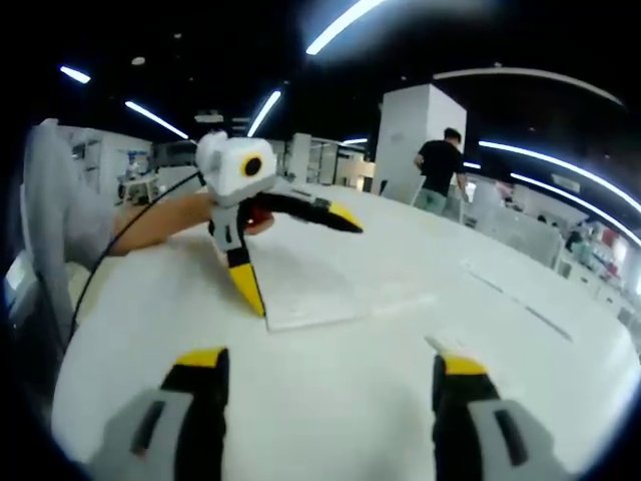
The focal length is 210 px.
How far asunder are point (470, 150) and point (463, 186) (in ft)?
7.376

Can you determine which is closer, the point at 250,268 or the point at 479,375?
the point at 479,375

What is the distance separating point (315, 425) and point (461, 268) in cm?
36.8

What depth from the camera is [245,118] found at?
313.9 cm

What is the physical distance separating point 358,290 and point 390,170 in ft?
7.251

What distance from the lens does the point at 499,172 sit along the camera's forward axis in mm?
2795

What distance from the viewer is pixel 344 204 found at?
0.764 metres

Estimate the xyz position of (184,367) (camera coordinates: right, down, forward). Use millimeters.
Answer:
(-68, 55, 74)

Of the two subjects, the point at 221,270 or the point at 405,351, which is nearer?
the point at 405,351

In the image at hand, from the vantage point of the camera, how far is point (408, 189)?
1.316 metres

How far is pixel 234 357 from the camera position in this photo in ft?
0.422

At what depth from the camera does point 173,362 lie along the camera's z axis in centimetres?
10.7

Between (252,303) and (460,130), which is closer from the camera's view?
(252,303)

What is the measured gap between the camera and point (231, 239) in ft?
0.655

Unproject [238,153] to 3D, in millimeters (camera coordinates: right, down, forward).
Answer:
(-86, -97, 178)

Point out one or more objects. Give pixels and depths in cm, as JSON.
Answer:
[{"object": "dark shirt", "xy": [439, 165], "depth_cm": 149.3}, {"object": "white plate", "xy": [341, 291], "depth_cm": 23.4}]

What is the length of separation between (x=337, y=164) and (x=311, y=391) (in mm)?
4408

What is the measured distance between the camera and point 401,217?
2.332 ft
